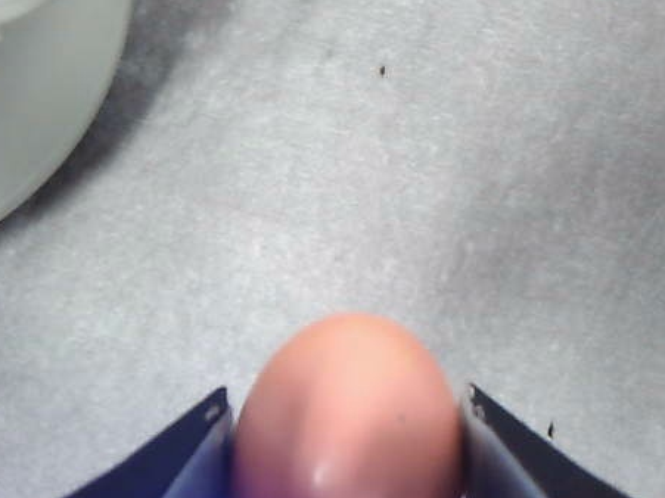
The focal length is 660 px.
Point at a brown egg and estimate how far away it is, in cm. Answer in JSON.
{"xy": [345, 485], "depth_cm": 10.6}
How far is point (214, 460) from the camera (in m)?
0.119
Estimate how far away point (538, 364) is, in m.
0.271
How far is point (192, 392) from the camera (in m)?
0.276
